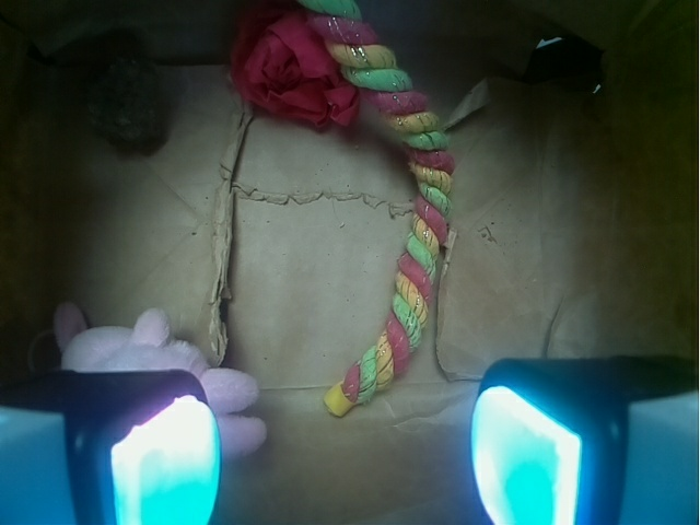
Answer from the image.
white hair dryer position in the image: no white hair dryer visible
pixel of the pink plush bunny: 153,356
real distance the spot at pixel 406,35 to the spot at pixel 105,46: 14cm
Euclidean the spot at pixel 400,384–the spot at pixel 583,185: 12cm
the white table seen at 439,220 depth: no white table in this image
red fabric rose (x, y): 290,71
